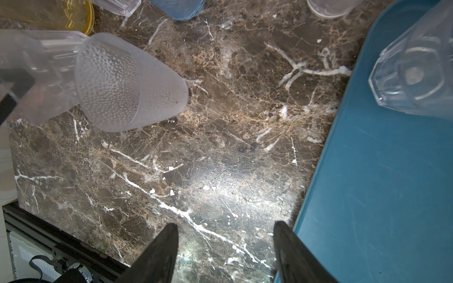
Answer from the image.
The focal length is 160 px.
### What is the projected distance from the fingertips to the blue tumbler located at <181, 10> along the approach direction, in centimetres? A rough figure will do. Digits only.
16

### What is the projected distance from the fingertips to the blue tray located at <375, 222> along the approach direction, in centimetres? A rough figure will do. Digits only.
6

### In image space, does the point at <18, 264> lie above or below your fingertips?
Below.

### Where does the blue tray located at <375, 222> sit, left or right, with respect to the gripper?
right

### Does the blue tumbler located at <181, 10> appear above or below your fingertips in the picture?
Above.

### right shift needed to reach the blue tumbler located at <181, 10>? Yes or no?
No.

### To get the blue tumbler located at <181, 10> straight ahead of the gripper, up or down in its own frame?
up

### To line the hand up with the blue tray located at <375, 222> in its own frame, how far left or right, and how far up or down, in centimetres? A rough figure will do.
17 right; 7 down

